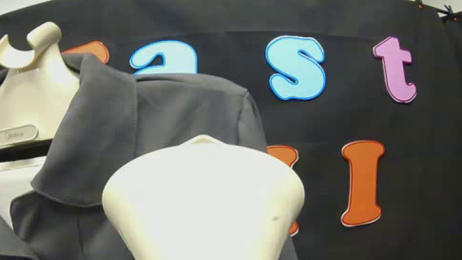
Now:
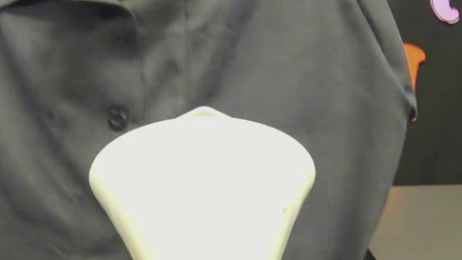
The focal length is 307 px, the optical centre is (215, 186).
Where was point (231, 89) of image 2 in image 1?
out of view
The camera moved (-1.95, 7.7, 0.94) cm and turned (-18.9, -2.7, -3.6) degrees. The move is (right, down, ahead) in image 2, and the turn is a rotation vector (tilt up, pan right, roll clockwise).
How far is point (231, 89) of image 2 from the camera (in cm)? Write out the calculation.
Match in image 1: out of view, so can't triangulate
Estimated depth ≈ 23.0 cm
